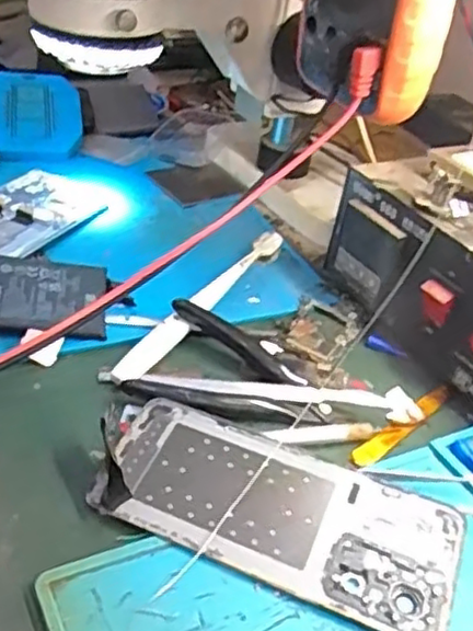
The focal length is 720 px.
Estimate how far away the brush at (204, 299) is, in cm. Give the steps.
Edges: (114, 382), (277, 234)
Real size across the line of sight: about 13.8 cm
Size in pixels = sqrt((277 - 114)^2 + (382 - 234)^2) = 220 px
Distance = focal length * real size / size in pixels = 720 * 13.8 / 220 = 45.2 cm
